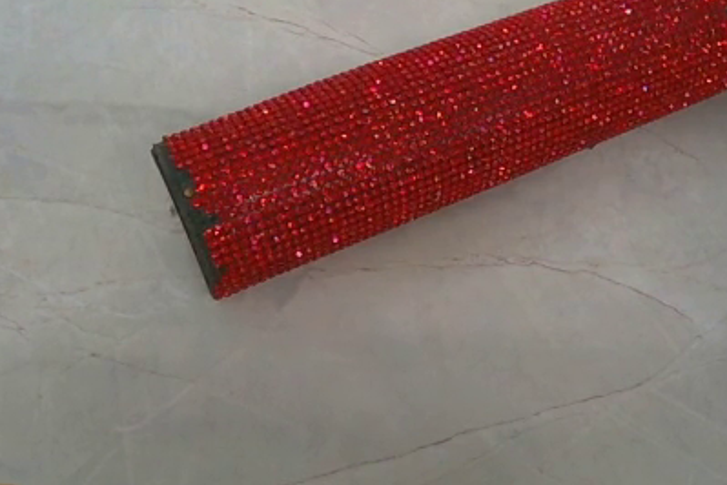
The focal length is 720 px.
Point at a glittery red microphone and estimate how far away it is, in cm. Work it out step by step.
Location: (503, 93)
Edges: (534, 10), (586, 146)
Apparent size = √((586 − 534)² + (146 − 10)²) = 146 px
Real size ≈ 3.6 cm
Depth = focal length × real size / apparent size = 720 × 3.6 / 146 = 17.8 cm
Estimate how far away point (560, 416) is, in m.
0.16
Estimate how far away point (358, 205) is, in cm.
15.9
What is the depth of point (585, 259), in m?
0.19
